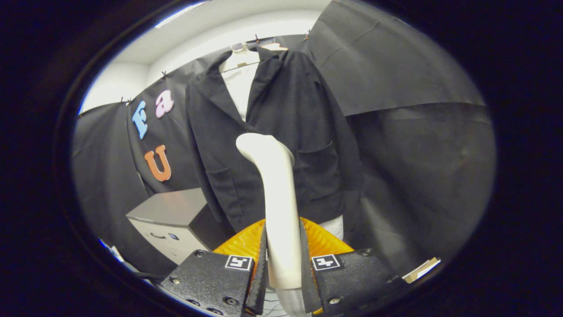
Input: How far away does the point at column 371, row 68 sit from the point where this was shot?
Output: Around 32.6 cm.
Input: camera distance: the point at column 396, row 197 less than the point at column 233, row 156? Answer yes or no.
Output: No.
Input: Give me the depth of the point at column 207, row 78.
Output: Around 30.2 cm.
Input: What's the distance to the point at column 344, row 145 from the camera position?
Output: Around 35.2 cm.
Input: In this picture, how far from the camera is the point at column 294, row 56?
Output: Around 31.6 cm.
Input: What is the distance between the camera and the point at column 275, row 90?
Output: Around 31.6 cm.
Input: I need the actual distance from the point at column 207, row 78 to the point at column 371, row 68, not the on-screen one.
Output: Around 54.1 cm.
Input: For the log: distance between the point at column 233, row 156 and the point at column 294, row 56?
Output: Around 37.8 cm.
